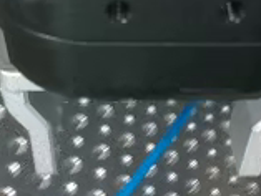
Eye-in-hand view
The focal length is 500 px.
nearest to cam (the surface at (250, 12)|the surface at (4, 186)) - The surface at (250, 12).
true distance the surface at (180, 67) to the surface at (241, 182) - 22 cm.
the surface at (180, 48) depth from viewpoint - 9 cm.
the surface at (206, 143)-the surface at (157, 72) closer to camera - The surface at (157, 72).
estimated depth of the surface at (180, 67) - 9 cm.
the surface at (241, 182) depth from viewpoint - 29 cm.
